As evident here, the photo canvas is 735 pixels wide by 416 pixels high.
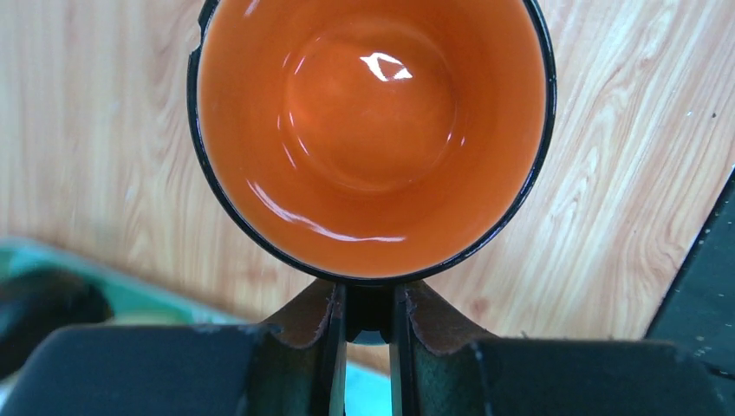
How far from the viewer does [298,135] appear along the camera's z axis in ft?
0.403

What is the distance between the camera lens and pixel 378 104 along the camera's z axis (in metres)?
0.123

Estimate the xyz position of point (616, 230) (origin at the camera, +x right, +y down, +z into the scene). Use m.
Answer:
(0.160, 0.013, 0.245)

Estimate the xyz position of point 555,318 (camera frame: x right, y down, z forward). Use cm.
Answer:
(13.1, 7.7, 26.9)

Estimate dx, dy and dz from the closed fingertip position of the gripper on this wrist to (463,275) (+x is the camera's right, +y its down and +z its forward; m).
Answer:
(0.065, 0.028, 0.120)

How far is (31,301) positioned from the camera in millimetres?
254

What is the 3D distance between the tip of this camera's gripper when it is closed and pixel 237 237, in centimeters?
17.0

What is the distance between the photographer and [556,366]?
32 millimetres

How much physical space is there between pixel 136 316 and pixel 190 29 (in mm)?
233

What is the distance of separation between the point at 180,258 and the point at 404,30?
0.858 feet

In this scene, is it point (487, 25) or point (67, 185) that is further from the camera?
point (67, 185)

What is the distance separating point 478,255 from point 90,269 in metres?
0.310

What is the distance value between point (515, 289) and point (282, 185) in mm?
212

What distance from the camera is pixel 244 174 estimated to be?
0.100 m

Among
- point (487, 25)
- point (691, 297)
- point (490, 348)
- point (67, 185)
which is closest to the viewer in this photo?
point (490, 348)

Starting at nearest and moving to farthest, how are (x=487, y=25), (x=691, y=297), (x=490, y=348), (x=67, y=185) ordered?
(x=490, y=348) < (x=487, y=25) < (x=691, y=297) < (x=67, y=185)

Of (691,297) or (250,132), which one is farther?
(691,297)

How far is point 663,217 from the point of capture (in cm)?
23.9

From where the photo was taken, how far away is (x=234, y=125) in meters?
0.100

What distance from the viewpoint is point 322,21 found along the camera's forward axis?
0.114 meters

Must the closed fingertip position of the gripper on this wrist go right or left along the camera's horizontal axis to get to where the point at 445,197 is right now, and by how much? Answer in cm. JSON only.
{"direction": "right", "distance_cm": 2.3}

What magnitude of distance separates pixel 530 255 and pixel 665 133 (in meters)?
0.109

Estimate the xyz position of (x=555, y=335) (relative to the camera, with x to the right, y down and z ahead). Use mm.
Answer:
(133, 91, 273)

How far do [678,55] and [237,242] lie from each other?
31.0 cm

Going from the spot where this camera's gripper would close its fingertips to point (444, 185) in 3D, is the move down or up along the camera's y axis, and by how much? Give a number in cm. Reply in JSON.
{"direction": "up", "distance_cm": 2.6}

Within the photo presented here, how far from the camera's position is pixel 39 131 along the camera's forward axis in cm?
28.2
